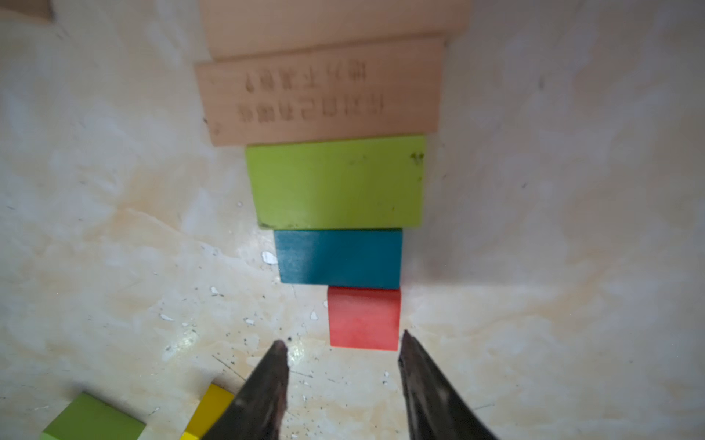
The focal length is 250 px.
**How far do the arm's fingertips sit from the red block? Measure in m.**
0.016 metres

